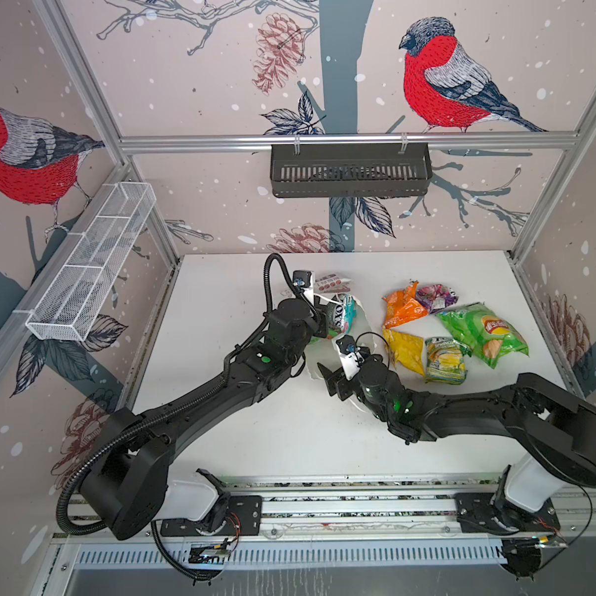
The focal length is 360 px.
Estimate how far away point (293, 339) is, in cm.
62.7
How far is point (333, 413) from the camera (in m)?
0.886
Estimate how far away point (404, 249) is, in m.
1.255
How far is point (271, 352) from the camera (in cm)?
63.7
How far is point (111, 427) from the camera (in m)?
0.433
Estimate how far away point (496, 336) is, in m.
0.911
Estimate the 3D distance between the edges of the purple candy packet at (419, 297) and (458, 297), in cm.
10.7
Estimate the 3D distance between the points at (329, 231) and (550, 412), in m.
0.836
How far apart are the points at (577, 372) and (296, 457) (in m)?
0.783
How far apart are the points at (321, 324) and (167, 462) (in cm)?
37.9
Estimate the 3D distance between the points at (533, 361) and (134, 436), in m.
0.964
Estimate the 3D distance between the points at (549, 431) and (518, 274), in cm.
88.4
